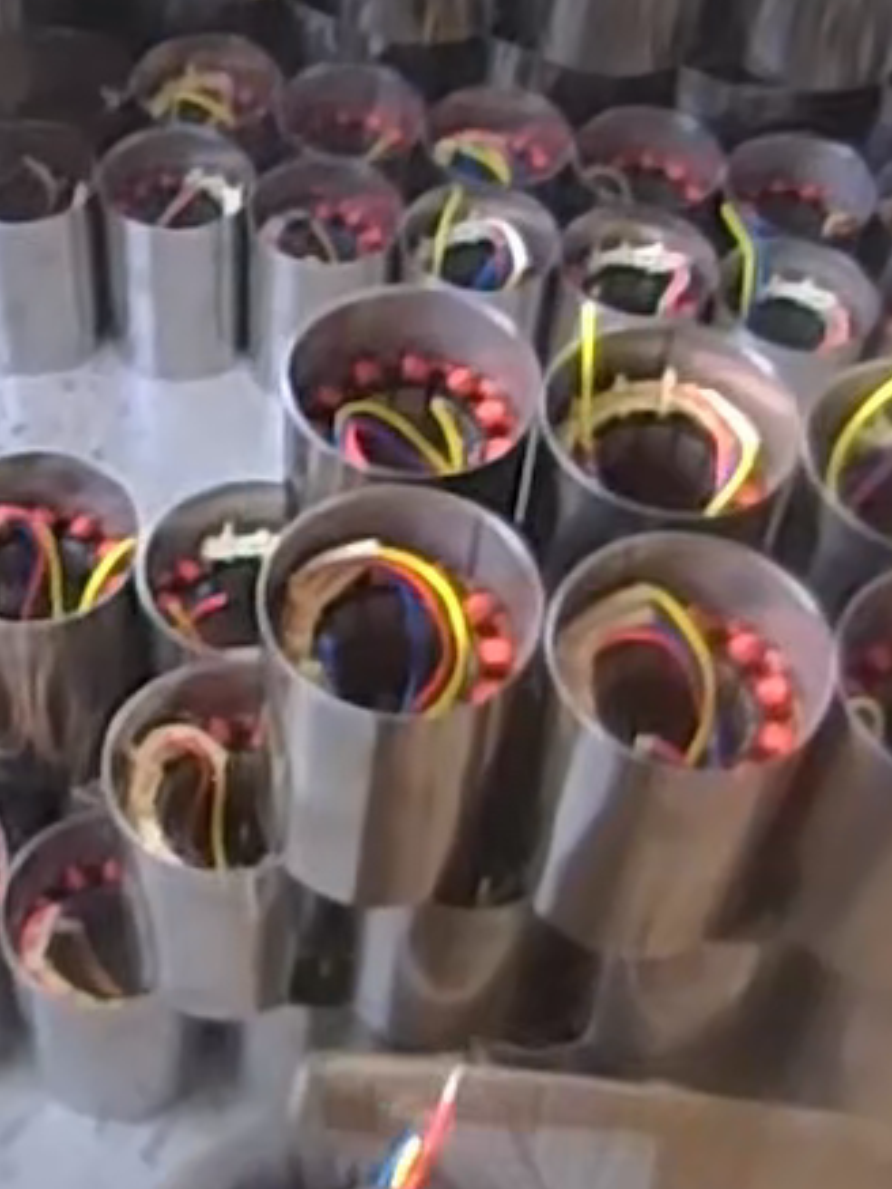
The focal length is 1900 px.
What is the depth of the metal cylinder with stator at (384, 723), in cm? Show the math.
Edges: (400, 486), (400, 909)
Real size ≈ 15.1 cm
Size in pixels = 909 - 486 = 423 px
Depth = focal length * real size / size in pixels = 1900 * 15.1 / 423 = 67.8 cm
